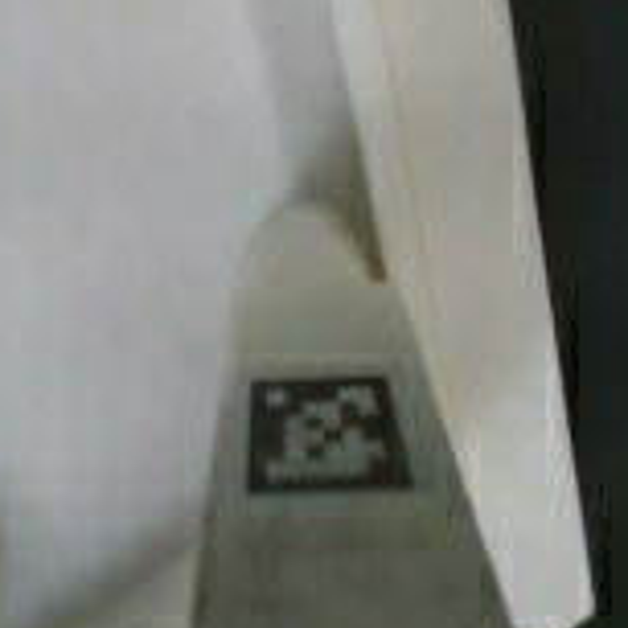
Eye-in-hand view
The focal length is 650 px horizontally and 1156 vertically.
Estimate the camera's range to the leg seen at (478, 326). Seen from the camera, the leg seen at (478, 326) lies at a depth of 12.4 cm.
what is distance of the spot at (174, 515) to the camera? Measured from the camera, the spot at (174, 515) is 15.5 cm away.
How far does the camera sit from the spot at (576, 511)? Seen from the camera, the spot at (576, 511) lies at a depth of 13.4 cm.
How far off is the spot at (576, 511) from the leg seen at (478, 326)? The 3D distance between the leg seen at (478, 326) and the spot at (576, 511) comes to 3.3 cm.
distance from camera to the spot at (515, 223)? The image puts the spot at (515, 223) at a depth of 12.0 cm.
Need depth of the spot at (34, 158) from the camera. The camera is separated from the spot at (34, 158) by 13.6 cm.
